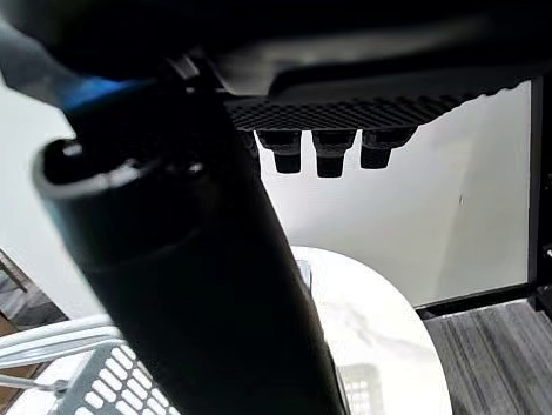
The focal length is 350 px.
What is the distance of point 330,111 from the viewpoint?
0.075 metres

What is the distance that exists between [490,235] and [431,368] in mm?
447

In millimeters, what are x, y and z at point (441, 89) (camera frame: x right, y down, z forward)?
(27, -19, 58)

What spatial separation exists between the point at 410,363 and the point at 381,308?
0.375 feet

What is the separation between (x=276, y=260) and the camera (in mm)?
62

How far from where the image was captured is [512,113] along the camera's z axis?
2.070ft

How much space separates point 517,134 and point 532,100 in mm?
63

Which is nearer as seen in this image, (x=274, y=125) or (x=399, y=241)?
(x=274, y=125)

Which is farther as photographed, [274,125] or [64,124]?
[64,124]

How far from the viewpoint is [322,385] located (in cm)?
7.0

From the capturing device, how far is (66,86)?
2.09 inches

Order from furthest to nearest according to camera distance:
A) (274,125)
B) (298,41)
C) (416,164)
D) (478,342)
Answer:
(478,342), (416,164), (274,125), (298,41)

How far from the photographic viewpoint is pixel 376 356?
48.1 cm

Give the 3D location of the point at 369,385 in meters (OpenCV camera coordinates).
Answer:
(0.125, 0.238, 0.448)

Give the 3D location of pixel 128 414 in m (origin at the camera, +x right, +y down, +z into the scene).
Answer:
(-0.160, 0.226, 0.384)

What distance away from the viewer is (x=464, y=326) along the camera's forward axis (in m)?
0.883

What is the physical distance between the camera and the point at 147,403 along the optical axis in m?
0.409

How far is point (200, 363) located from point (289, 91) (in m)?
0.049

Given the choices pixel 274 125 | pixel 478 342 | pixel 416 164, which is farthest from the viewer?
pixel 478 342

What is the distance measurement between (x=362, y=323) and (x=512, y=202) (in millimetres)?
445

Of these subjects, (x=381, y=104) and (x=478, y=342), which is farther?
(x=478, y=342)

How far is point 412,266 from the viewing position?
805 mm

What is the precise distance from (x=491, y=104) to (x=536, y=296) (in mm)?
512
